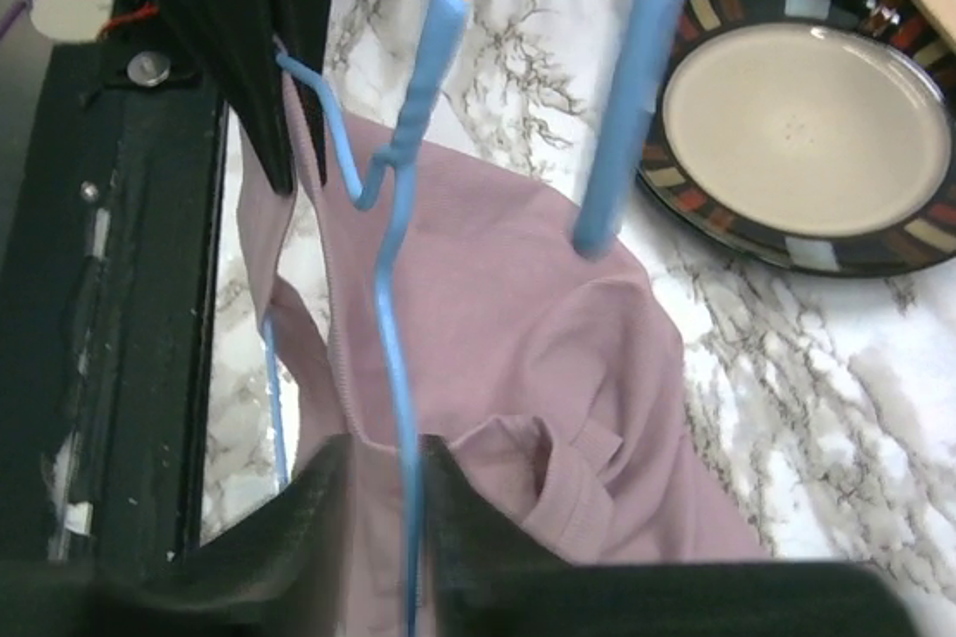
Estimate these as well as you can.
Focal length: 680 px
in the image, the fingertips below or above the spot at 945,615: Above.
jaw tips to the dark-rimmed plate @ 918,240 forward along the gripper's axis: 19 centimeters.
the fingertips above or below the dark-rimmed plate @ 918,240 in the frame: Below.
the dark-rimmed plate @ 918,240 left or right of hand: Right.
